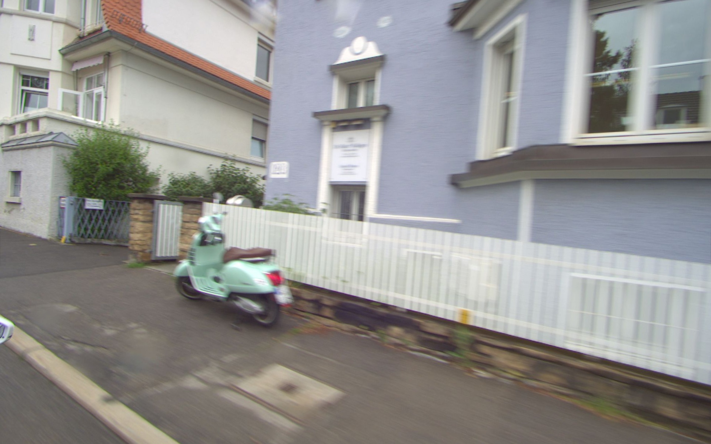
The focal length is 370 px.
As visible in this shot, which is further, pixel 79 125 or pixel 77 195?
pixel 79 125

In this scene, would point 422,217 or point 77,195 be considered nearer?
point 422,217

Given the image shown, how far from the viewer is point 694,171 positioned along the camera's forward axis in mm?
3441

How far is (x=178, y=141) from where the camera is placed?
40.6ft

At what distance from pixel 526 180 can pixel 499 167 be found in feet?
1.20

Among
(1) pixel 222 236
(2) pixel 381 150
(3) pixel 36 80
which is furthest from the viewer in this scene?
(3) pixel 36 80

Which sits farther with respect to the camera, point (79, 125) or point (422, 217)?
point (79, 125)

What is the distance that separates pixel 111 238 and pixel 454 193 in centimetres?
912

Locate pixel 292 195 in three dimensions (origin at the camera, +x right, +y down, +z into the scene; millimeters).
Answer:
(-1315, -724, 7475)

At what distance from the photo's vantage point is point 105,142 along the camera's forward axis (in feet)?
31.0

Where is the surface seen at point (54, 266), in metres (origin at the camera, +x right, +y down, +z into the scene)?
(-5.26, 0.58, 6.36)

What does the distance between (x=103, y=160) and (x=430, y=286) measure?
9.04 metres

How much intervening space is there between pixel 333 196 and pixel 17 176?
9.80m

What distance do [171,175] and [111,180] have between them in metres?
2.63

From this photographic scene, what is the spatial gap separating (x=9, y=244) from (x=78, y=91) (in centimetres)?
650

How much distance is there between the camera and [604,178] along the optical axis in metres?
3.84

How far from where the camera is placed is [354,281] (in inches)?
182

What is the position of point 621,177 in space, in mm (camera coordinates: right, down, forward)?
(2723, -543, 3759)

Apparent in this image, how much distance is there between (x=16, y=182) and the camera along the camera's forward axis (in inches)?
409

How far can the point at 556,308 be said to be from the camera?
11.0 feet

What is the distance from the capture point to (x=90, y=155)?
8994 millimetres

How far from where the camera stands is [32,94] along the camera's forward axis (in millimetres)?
11903

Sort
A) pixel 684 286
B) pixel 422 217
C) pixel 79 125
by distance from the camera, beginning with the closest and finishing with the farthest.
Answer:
pixel 684 286 → pixel 422 217 → pixel 79 125
